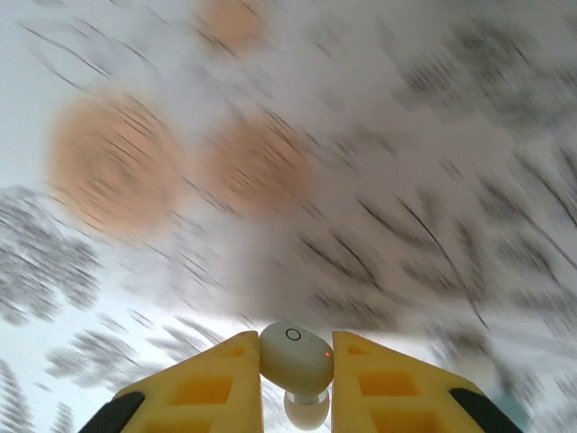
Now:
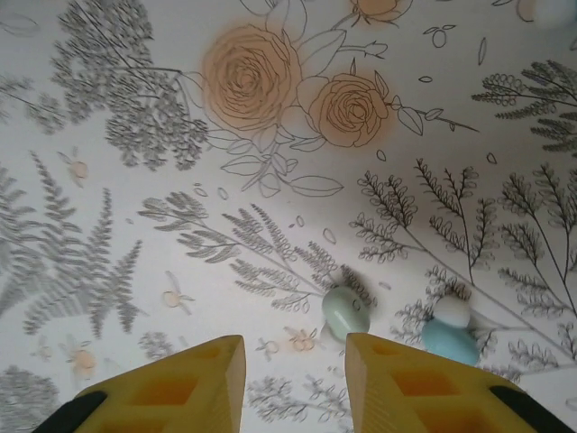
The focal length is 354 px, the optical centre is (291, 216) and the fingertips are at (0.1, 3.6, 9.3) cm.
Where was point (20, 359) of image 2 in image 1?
out of view
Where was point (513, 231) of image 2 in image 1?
[510, 245]
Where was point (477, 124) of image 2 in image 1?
[416, 129]
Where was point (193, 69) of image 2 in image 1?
[37, 178]
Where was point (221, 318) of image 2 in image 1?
out of view
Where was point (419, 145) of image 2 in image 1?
[355, 181]
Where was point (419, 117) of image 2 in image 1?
[342, 147]
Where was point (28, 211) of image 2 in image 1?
out of view
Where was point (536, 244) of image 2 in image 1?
[544, 252]
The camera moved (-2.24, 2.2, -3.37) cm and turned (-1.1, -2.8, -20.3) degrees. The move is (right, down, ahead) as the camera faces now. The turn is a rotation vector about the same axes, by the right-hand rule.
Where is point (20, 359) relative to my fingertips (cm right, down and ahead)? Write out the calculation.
Match in image 1: out of view, so can't triangulate
Depth ~ 19.6 cm
Right of the camera ~ -15.2 cm
Down from the camera ~ 8.1 cm
From the fingertips = (right, down, depth) - fingertips = (-15.2, 8.1, 19.6) - (0.1, 3.6, 9.3) = (-15.3, 4.5, 10.3) cm
Between the fingers? no
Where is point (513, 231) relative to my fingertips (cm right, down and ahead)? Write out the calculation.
Match in image 1: (510, 245)
Lens distortion: small
Corrected for the turn = (510, 245) rotated by (1.1, 2.8, 20.3) degrees = (510, 318)
Disparity in y = 318 - 231 = 87 px
Pixels from centre = 318 - 216 = 102 px
Depth = (focal length * move down - pixels from centre * move ahead) / disparity = (354 * 2.2 - 102 * (-3.37)) / 87 = (778.8 - (-343.74)) / 87 = 1122.54 / 87 = 12.9 cm
Right of the camera = (x - centre x) * depth / focal length = (513 - 291) * 12.9 / 354 = 8.1 cm
Down from the camera = (y - centre y) * depth / focal length = (231 - 216) * 12.9 / 354 = 0.5 cm
From the fingertips = (right, down, depth) - fingertips = (8.1, 0.5, 12.9) - (0.1, 3.6, 9.3) = (8.0, -3.1, 3.6) cm
Between the fingers? no
